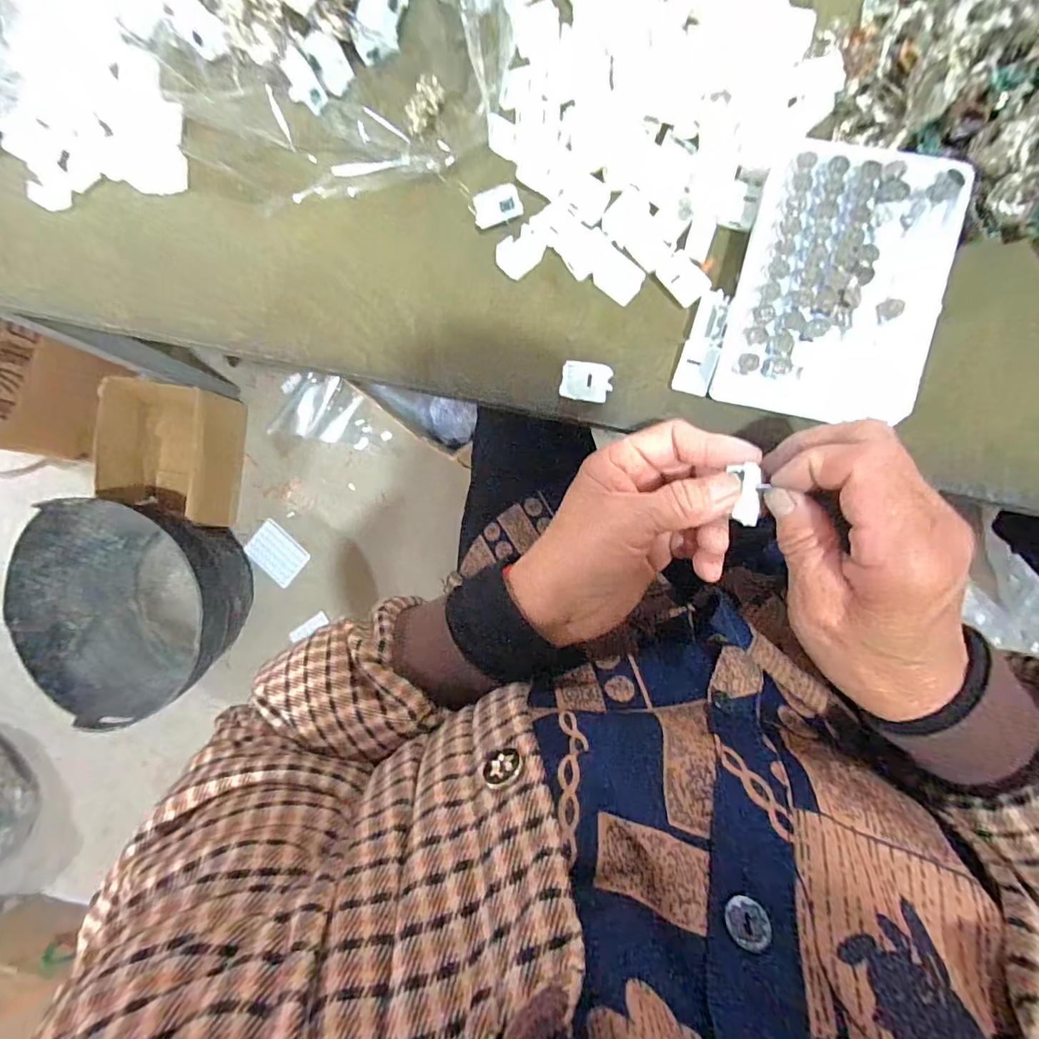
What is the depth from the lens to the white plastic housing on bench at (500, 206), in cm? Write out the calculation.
Edges: (473, 215), (520, 198)
Real size across the line of sight ~ 2.9 cm
Size in pixels = sqrt((520 - 473)**2 + (215 - 198)**2) = 50 px
Focal length ~ 490 px
Depth = focal length * real size / size in pixels = 490 * 2.9 / 50 = 28.4 cm
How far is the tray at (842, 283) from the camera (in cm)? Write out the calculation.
Edges: (876, 147), (805, 419)
Real size across the line of sight ~ 14.8 cm
Size in pixels = sqrt((876 - 805)**2 + (419 - 147)**2) = 281 px
Depth = focal length * real size / size in pixels = 490 * 14.8 / 281 = 25.8 cm
